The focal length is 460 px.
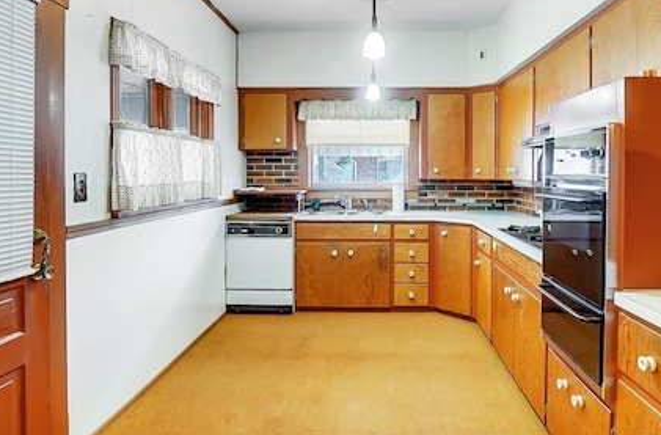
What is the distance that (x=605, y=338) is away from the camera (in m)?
1.47

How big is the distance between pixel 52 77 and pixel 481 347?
2894 millimetres

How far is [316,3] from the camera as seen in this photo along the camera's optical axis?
3.56 m

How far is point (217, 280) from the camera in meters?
3.94

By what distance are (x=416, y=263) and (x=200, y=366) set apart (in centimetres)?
189

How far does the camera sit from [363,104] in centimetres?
435

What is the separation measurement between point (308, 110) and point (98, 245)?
2569 mm

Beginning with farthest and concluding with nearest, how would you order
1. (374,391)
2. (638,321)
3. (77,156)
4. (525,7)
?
(525,7) > (374,391) > (77,156) > (638,321)

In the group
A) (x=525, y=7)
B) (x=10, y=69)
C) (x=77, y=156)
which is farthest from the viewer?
(x=525, y=7)

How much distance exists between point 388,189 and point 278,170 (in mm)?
1096

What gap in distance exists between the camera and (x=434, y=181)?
4.44 metres

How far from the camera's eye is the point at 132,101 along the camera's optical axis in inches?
106

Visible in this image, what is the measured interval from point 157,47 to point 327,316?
2435 millimetres

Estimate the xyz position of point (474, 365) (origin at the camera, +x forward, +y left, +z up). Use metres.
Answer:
(2.92, -0.93, -0.93)

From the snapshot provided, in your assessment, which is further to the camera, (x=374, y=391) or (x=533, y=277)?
(x=374, y=391)

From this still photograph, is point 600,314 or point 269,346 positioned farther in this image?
point 269,346

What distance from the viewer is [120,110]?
94.8 inches

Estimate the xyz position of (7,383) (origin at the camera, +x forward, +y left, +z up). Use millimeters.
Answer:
(1767, 1120, -576)

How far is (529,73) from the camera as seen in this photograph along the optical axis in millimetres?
3218

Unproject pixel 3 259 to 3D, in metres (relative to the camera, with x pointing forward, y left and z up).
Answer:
(1.69, 1.10, -0.14)

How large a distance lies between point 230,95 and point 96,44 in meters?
2.04

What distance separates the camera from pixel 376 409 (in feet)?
8.04

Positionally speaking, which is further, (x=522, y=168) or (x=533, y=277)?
(x=522, y=168)
